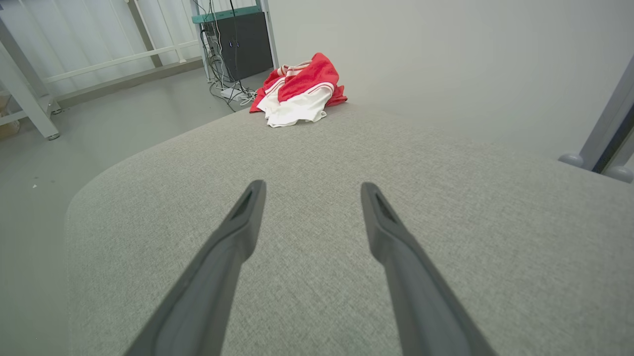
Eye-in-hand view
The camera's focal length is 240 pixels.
Q: Depth of the point at [483, 151] minus depth of the point at [569, 251]?
A) 26.1 cm
B) 36.9 cm
C) 13.0 cm
D) 18.4 cm
A: C
Q: Depth of the point at [68, 127] minus depth of the garment seen at [300, 89]?
A) 48.6 cm
B) 138.1 cm
C) 81.9 cm
A: B
Q: Depth of the point at [238, 185] minus depth of the point at [441, 284]?
A) 13.1 cm
B) 21.8 cm
A: B
